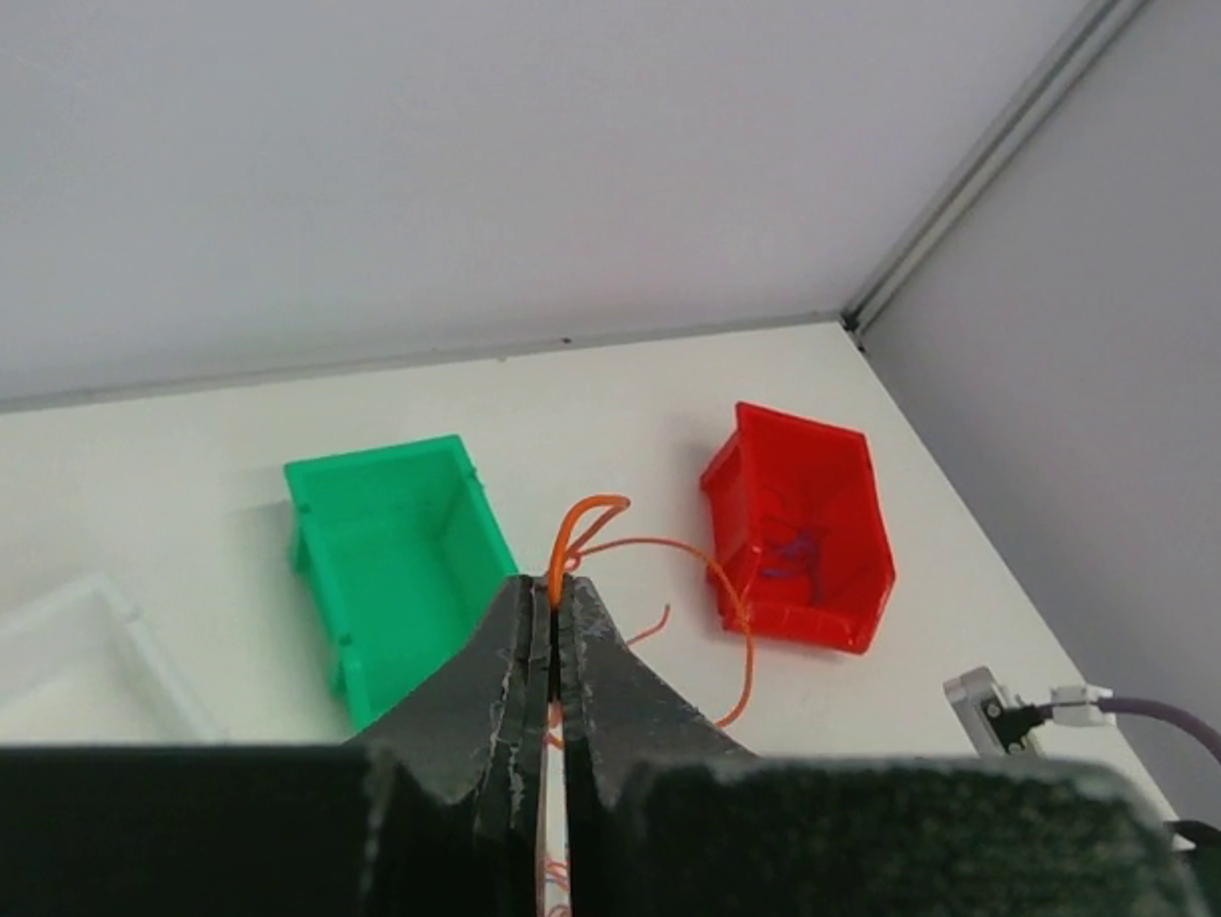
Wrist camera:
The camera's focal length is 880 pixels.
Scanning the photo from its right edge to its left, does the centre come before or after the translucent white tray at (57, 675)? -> Before
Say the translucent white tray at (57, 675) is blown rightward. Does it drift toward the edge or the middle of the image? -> The middle
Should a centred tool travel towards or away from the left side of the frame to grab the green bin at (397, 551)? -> Towards
